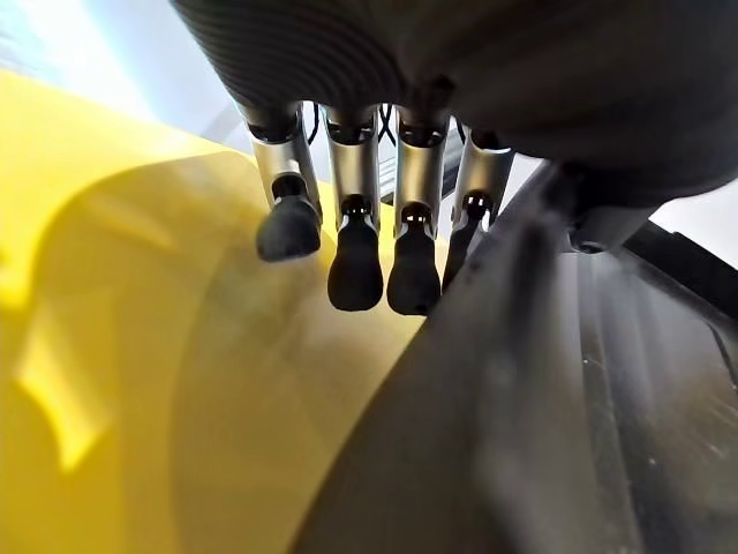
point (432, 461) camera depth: 6.6 centimeters
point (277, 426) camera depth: 11.8 centimeters
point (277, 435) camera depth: 11.6 centimeters
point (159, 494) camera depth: 9.4 centimeters
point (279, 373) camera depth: 13.0 centimeters
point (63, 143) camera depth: 13.5 centimeters
